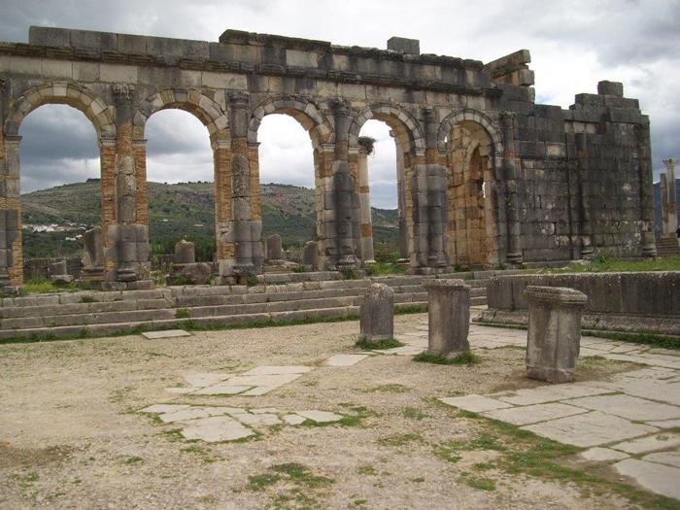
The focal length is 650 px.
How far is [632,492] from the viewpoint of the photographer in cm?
361

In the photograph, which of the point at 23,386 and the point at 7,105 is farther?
the point at 7,105

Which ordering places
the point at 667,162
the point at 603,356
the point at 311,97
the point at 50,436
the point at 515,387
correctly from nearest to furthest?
1. the point at 50,436
2. the point at 515,387
3. the point at 603,356
4. the point at 311,97
5. the point at 667,162

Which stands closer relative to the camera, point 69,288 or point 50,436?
point 50,436

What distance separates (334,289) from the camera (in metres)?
15.1

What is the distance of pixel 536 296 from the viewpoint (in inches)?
269

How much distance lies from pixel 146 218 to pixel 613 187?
46.6 feet

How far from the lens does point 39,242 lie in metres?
47.6

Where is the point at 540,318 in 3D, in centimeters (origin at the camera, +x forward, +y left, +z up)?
(679, -211, -66)

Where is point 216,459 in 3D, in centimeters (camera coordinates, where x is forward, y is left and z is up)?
(428, 82, -135)

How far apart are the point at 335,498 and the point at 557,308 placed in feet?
12.8

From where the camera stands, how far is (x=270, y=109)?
52.0 ft

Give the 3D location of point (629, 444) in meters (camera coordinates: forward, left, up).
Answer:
(4.45, -1.99, -1.30)

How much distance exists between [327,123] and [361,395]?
1126 centimetres

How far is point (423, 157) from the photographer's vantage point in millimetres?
17578

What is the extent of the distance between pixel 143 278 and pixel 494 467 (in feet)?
37.9

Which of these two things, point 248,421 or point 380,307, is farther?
point 380,307

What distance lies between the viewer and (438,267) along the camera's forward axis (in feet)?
56.7

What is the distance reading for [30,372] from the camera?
26.5 feet

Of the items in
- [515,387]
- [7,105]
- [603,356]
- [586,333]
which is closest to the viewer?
[515,387]

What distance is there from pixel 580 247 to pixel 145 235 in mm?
12750

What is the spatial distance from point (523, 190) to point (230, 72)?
906 centimetres

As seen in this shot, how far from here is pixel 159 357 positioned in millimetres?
9031
